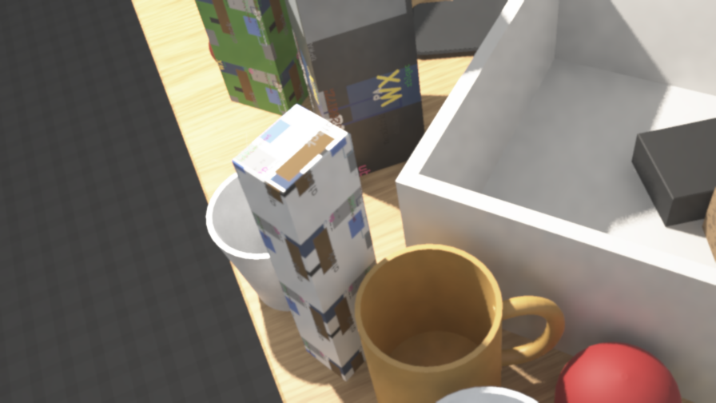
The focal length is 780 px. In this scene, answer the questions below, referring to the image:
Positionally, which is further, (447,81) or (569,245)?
(447,81)

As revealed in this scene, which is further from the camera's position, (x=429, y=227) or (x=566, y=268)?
(x=429, y=227)

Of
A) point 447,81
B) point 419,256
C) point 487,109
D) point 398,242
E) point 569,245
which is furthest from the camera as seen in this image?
point 447,81

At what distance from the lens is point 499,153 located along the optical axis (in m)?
0.581

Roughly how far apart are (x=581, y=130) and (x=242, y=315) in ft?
3.160

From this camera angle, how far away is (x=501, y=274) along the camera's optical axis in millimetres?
453

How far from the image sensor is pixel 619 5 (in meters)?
0.577

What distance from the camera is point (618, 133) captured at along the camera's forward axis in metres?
0.586

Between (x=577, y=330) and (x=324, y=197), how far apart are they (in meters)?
0.186

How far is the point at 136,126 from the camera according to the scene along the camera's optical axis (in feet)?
5.884

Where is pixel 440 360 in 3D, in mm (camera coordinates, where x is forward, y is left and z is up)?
(489, -52, -100)

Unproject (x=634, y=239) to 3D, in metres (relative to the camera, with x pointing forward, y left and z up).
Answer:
(0.526, -0.187, -0.026)

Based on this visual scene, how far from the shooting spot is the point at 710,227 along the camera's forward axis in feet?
1.664

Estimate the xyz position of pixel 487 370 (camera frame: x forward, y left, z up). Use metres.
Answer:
(0.409, -0.068, -0.089)

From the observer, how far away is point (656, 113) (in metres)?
0.593

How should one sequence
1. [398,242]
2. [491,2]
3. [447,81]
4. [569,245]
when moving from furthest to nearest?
1. [491,2]
2. [447,81]
3. [398,242]
4. [569,245]

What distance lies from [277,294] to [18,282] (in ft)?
4.020

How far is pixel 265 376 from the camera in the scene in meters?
1.352

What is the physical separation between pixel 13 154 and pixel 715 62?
1612 millimetres

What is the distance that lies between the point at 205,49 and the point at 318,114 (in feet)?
0.614

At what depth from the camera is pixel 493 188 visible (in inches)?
22.42

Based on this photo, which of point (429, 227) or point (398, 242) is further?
point (398, 242)

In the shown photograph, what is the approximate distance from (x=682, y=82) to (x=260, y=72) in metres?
0.330
